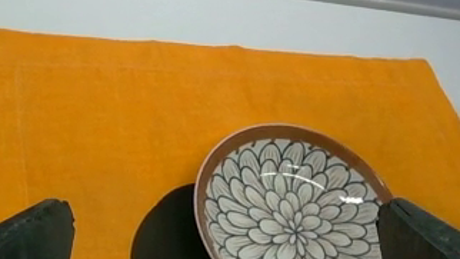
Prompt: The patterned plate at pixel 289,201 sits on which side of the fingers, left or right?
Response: From what I can see, right.

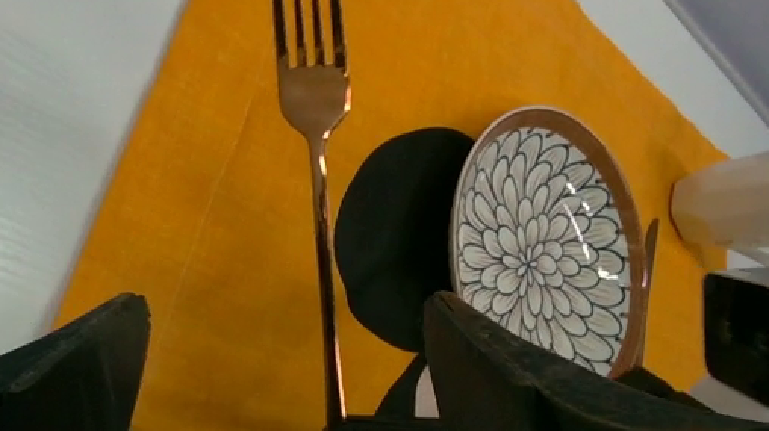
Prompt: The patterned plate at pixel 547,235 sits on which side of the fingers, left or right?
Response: From what I can see, right.

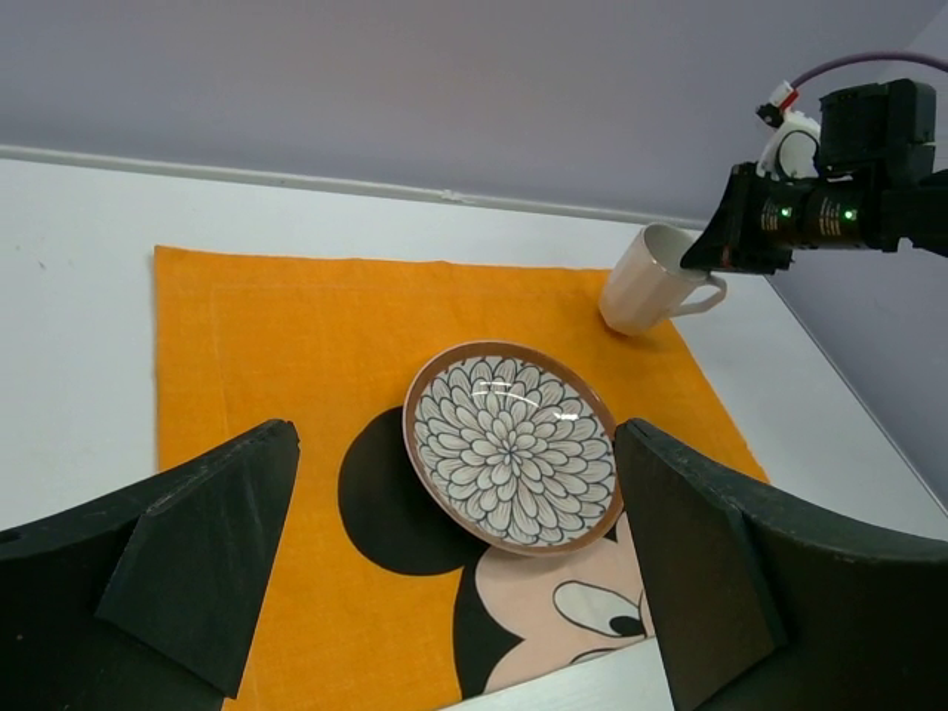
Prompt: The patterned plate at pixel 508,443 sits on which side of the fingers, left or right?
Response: From what I can see, right.

